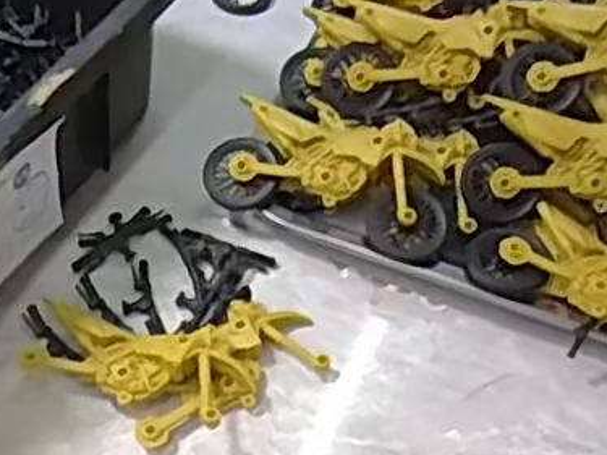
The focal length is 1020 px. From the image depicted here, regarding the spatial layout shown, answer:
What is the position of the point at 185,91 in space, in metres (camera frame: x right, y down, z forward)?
(-0.068, -0.078, 0.579)

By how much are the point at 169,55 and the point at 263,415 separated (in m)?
0.246

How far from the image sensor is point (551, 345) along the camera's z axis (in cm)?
49.2

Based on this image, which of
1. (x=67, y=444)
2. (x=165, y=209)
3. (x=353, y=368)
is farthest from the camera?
(x=165, y=209)

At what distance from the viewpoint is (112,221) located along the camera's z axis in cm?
50.8

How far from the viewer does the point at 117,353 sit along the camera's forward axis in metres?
0.440

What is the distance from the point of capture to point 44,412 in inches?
17.11

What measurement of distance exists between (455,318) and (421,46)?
5.45 inches

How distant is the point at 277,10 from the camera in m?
0.650

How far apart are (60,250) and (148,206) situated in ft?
0.182

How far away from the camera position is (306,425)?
44.8 centimetres

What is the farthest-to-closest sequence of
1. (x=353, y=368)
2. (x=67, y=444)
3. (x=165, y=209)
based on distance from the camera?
(x=165, y=209)
(x=353, y=368)
(x=67, y=444)

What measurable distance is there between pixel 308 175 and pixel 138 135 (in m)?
0.113

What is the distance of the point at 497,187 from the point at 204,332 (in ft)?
0.521

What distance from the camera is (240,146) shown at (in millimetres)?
511

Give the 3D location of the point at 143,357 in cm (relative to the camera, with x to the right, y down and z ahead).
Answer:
(-7.0, 5.7, 44.0)

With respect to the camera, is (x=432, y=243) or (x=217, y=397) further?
(x=432, y=243)

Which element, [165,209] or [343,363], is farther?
[165,209]

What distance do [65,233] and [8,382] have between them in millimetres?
88

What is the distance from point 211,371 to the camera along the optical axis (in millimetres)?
440

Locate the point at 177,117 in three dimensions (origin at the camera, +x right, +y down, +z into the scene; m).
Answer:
(-0.071, -0.061, 0.566)

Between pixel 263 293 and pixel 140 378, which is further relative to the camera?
pixel 263 293

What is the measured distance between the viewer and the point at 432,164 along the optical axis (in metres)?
0.505
